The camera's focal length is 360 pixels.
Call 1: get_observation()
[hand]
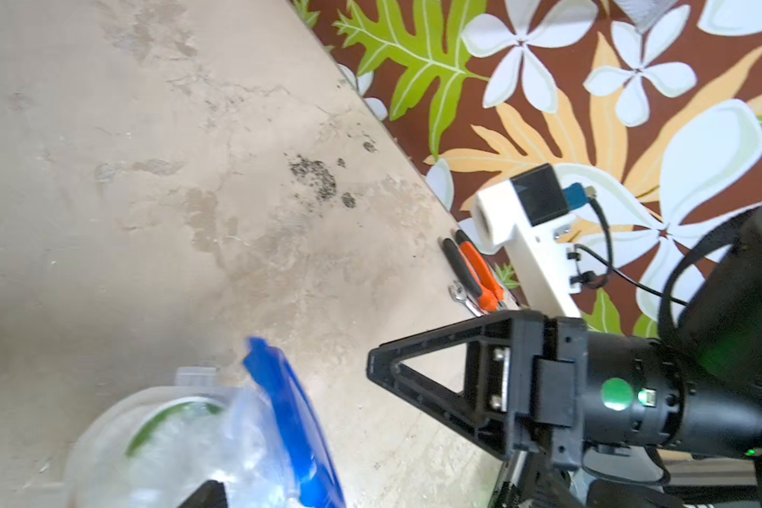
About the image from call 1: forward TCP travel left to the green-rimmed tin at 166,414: 0.038 meters
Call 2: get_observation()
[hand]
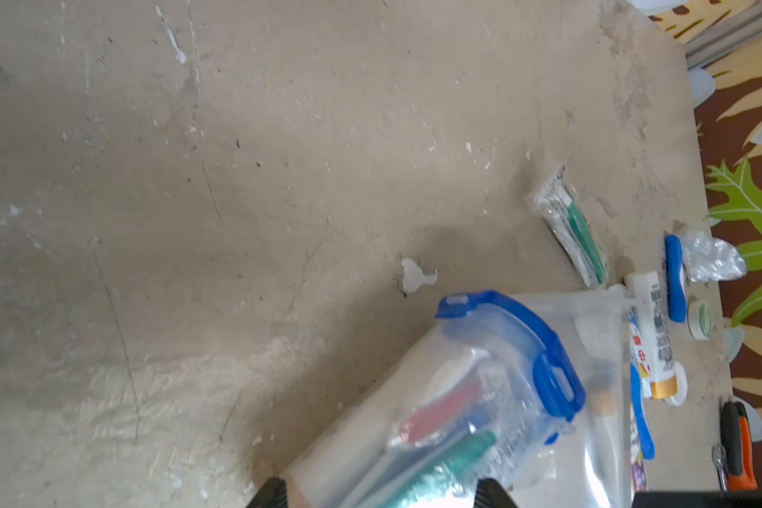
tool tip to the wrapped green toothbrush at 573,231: 0.281 meters
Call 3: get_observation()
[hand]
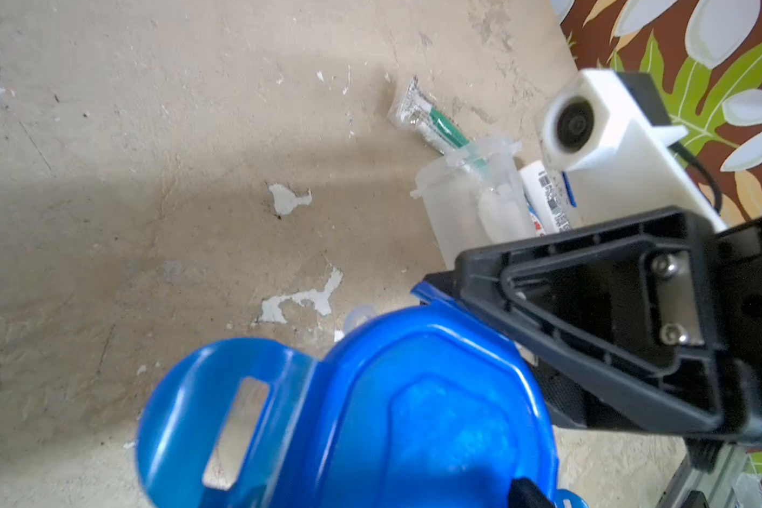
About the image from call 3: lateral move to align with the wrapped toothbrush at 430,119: 0.038 meters right
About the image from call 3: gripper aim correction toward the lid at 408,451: 0.005 meters right; 0.019 meters up
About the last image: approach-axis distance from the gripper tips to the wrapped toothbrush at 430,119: 0.279 meters
